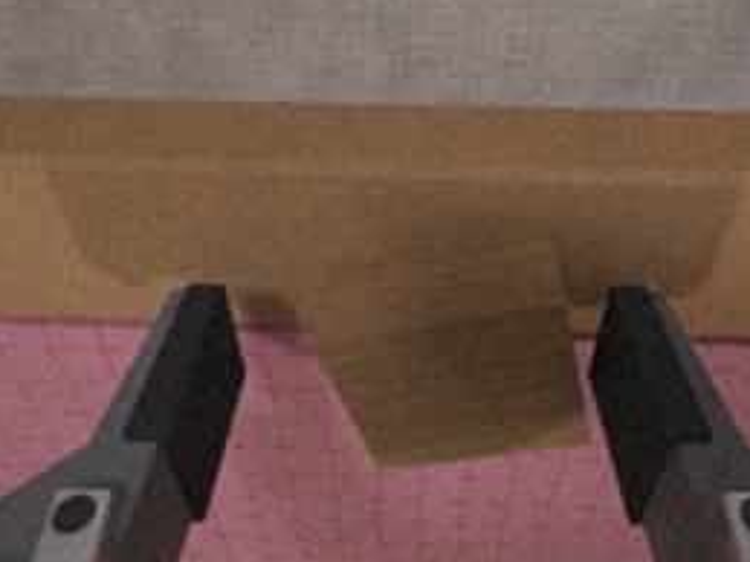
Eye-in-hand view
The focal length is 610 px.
- fingertips to the surface at [447, 505], forward component along the gripper's pointing direction only? Measure in millimeters. Answer in a sentence.
- The gripper's remaining advance to be level with the surface at [447, 505] is 13 mm.
- How far laterally do the gripper fingers have to travel to be aligned with the block at [453, 349]? Measure in millimeters. Answer in a sentence.
- Taken left-right from the claw, the block at [453, 349] is located 6 mm right.
- How far must the jaws travel forward to reach the level of the surface at [615, 514]? Measure in millimeters. Answer in a sentence.
- Along the gripper's pointing direction, the surface at [615, 514] lies ahead of the fingertips by 12 mm.
- side-to-side offset of the surface at [615, 514] from fingertips
Measure in millimeters. Answer in a sentence.
- The sideways correction needed to align the end effector with the surface at [615, 514] is 55 mm right.
